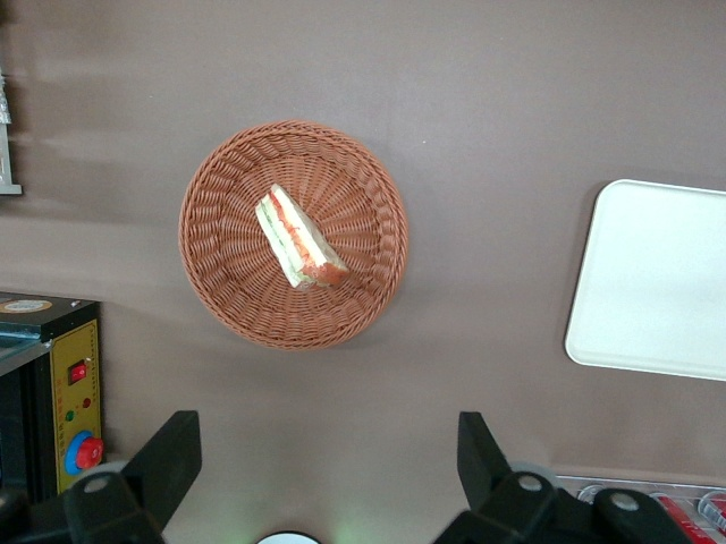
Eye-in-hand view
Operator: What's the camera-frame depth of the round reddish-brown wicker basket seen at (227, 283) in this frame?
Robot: 608mm
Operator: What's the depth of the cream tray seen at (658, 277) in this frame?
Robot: 613mm
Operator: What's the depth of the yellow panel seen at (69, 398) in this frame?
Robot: 577mm
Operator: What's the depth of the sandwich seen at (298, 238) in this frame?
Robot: 511mm
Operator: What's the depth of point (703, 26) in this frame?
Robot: 551mm
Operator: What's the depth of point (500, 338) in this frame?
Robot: 639mm
